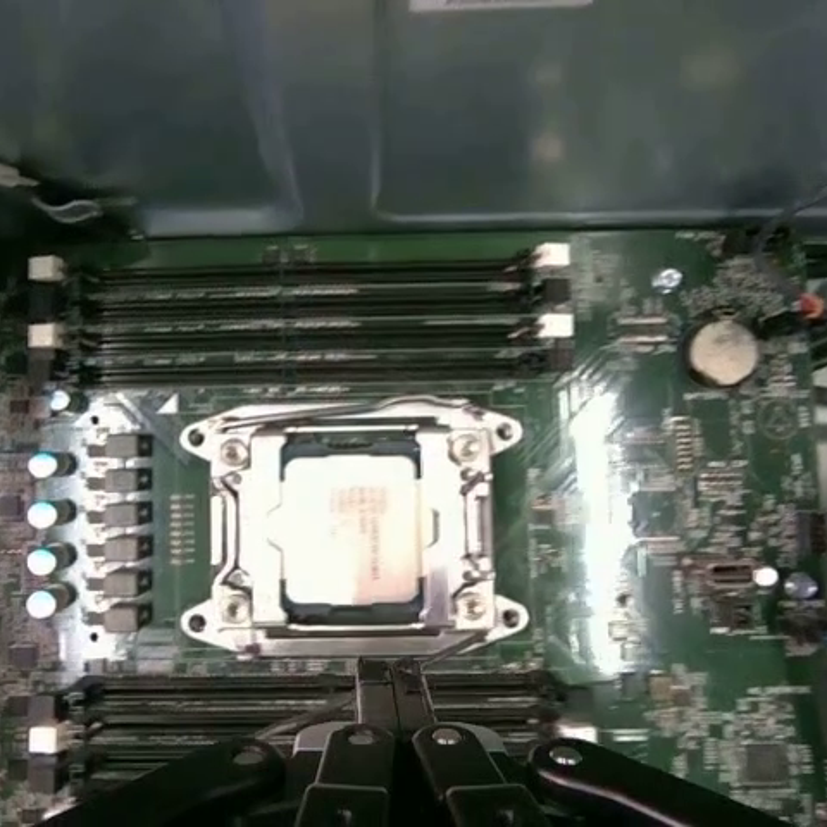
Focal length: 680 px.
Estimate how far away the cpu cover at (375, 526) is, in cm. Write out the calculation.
Actual size ≈ 8.3 cm
Endpoints: (212, 526), (491, 526)
Apparent size = 491 - 212 = 279 px
Distance = focal length * actual size / apparent size = 680 * 8.3 / 279 = 20.2 cm
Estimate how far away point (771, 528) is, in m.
0.205
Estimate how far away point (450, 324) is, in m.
0.209
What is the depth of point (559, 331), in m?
0.192
